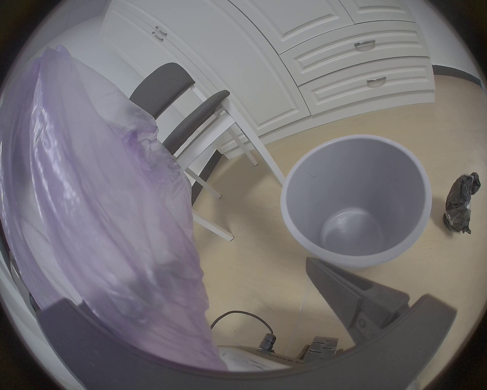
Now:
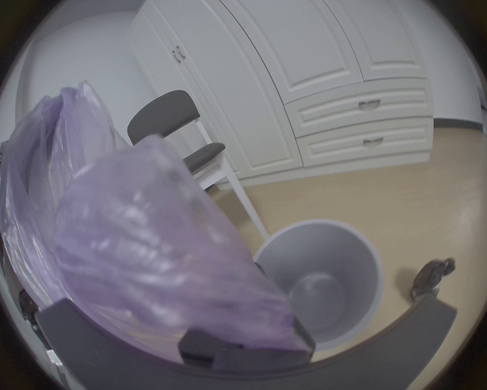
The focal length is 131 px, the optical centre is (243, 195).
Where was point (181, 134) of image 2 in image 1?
[178, 111]
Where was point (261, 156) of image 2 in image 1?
[265, 113]
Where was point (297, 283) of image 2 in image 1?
[329, 223]
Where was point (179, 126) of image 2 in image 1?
[176, 97]
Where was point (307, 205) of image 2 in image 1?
hidden
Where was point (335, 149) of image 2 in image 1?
[340, 92]
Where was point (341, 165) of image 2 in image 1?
[349, 108]
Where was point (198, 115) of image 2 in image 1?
[193, 82]
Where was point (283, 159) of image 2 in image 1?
[289, 111]
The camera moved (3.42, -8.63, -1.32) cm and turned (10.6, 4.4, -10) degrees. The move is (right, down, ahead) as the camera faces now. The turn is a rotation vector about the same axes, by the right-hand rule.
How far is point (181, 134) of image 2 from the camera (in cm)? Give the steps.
In image 1: (178, 111)
Lens distortion: too large to triangulate
Estimated depth ≈ 95.5 cm
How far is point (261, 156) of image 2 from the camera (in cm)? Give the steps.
In image 1: (265, 113)
Lens distortion: too large to triangulate
Estimated depth ≈ 81.3 cm
